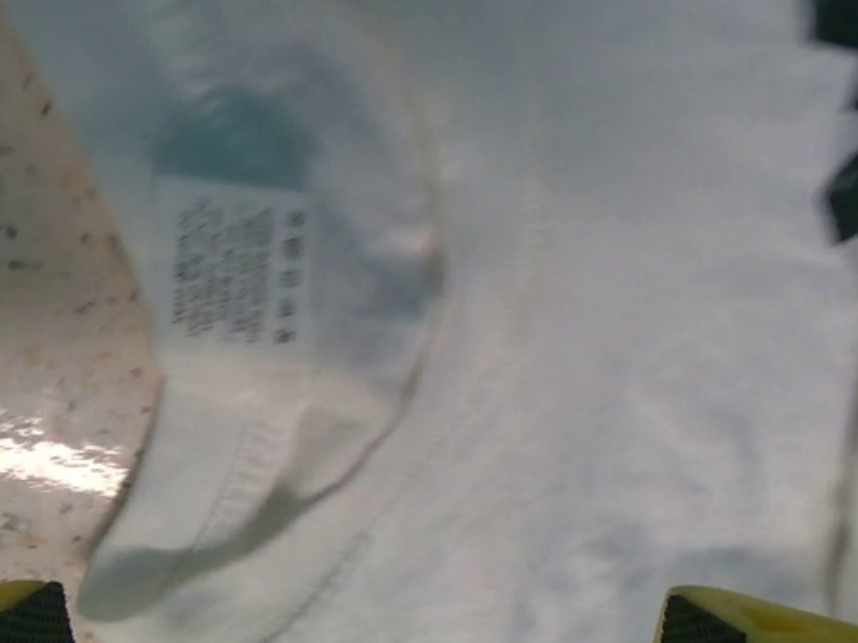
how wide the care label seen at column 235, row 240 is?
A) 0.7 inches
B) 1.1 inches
B

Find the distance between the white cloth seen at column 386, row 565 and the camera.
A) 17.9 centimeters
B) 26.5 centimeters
A

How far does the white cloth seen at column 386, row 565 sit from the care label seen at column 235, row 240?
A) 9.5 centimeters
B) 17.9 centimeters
A

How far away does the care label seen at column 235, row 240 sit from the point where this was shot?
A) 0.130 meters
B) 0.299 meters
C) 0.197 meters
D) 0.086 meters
A

